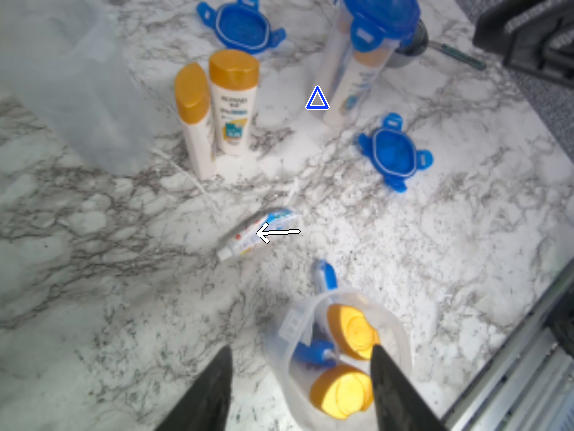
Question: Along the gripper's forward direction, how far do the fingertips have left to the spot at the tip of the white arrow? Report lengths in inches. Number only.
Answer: 6.7

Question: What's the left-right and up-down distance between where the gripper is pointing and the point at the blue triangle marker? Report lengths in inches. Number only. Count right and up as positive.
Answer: (1.1, 3.1)

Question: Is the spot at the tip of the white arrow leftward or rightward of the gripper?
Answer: left

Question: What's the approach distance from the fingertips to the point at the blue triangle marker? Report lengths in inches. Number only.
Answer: 11.6

